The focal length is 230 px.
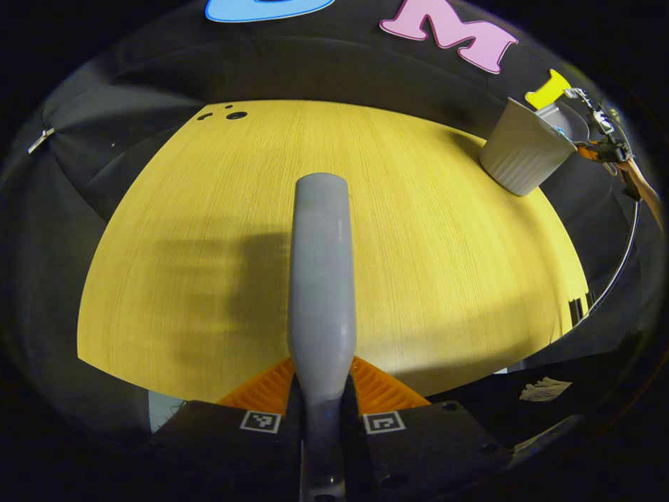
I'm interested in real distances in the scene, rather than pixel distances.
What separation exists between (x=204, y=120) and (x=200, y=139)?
0.431 ft

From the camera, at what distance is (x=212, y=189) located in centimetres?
29.7

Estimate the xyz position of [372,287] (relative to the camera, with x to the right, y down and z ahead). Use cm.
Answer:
(4.4, 4.7, 25.2)

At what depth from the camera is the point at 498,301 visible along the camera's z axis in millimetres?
263

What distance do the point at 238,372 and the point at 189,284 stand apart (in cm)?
12.3

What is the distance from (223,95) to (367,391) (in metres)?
0.774

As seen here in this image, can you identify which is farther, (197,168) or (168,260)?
(197,168)

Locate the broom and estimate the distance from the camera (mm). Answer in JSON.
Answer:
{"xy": [321, 264], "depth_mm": 113}

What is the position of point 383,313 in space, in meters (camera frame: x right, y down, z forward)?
(0.054, 0.077, 0.237)

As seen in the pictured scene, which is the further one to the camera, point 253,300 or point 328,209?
point 253,300

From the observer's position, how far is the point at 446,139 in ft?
1.684

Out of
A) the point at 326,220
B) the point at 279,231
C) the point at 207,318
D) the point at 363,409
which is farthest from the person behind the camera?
the point at 279,231

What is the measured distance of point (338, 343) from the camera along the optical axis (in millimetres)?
98

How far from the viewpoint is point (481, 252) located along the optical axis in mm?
306

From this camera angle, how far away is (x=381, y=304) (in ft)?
0.795

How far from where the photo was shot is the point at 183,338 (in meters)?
0.185

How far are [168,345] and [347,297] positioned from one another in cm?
21.6

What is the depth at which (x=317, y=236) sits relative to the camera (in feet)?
0.392
